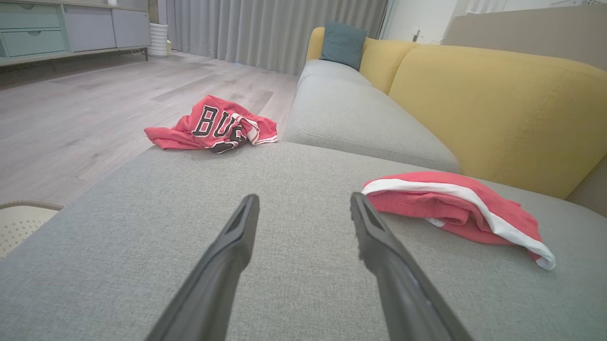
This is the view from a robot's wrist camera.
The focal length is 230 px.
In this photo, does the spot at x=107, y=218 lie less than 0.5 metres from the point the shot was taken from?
yes

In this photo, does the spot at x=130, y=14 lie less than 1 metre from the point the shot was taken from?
no

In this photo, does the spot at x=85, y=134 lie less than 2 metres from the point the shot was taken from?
yes

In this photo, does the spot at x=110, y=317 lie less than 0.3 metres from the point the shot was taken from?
yes

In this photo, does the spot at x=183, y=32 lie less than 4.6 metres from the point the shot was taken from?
yes

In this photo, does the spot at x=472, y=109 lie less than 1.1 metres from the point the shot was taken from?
yes

